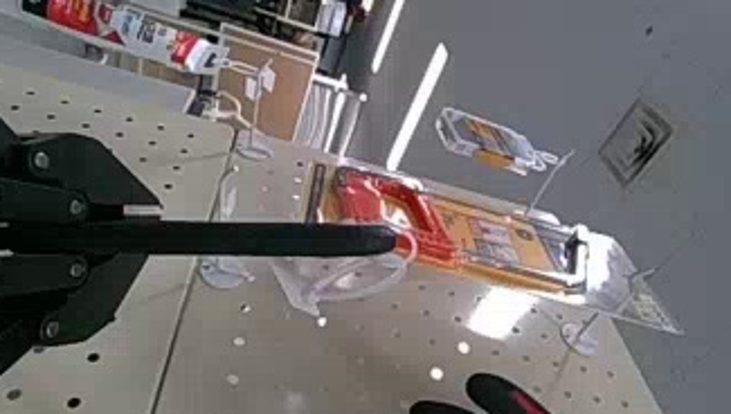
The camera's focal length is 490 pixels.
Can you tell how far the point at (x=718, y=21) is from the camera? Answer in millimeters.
1583 mm

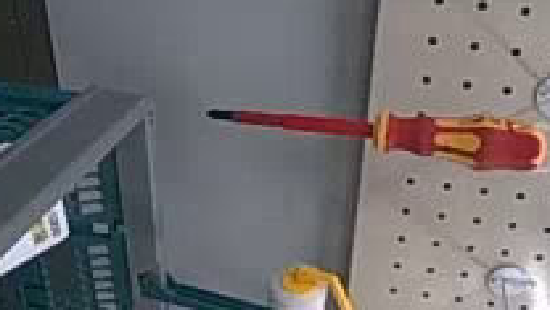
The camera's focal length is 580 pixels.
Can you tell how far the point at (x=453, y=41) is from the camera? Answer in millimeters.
376 mm

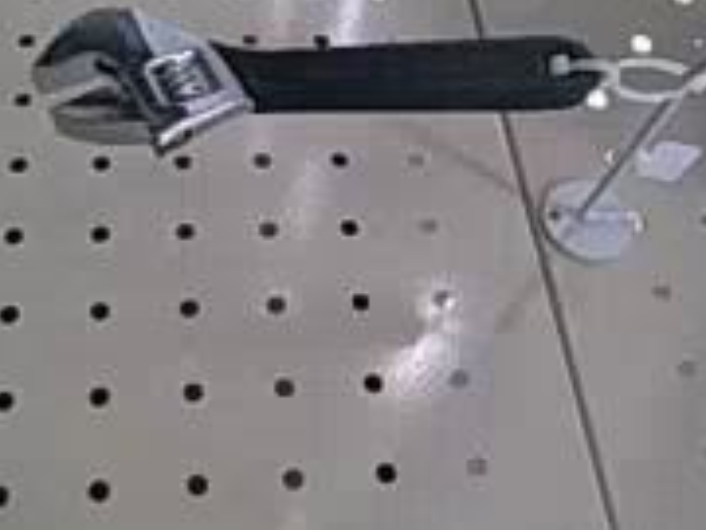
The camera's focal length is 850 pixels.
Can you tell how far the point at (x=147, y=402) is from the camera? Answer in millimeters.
259 mm

